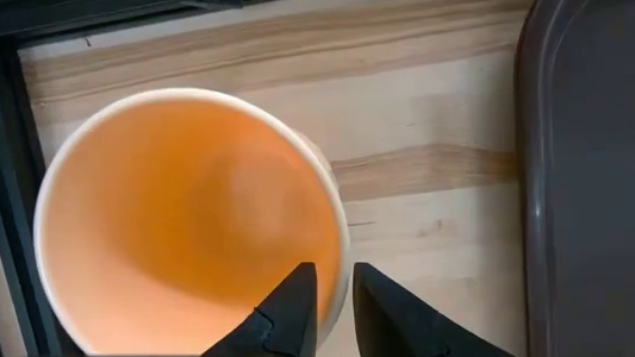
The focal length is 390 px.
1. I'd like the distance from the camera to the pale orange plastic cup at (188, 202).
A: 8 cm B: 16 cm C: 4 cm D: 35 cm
B
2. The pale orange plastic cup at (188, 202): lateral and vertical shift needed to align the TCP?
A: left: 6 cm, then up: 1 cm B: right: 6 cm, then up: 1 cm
A
